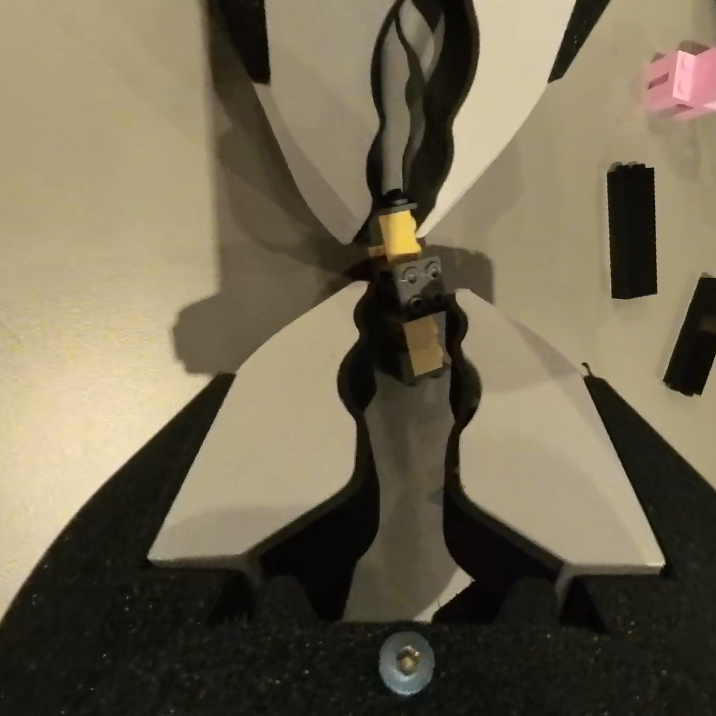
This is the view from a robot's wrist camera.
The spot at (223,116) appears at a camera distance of 13.4cm.
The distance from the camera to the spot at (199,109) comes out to 13.2cm.
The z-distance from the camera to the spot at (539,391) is 8.7cm.
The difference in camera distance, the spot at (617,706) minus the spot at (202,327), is -9.7cm.
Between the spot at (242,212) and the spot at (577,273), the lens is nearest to the spot at (242,212).
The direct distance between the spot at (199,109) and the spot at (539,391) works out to 11.5cm.
